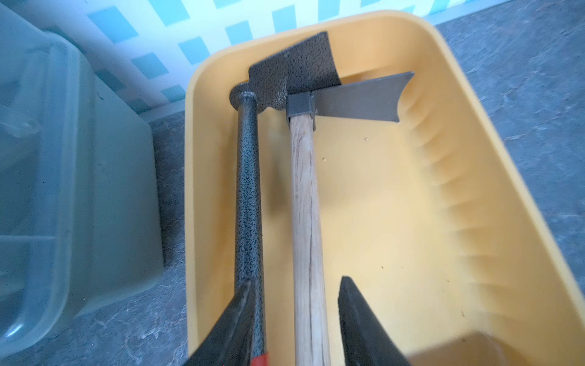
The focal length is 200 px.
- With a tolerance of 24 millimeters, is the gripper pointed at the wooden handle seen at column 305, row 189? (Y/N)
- Y
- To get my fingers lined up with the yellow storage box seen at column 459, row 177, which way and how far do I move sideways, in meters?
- Approximately 0.159 meters right.
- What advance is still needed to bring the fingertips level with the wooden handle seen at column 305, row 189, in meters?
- Approximately 0.095 meters.
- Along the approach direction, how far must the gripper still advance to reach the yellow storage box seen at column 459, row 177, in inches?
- 4.5 inches forward.
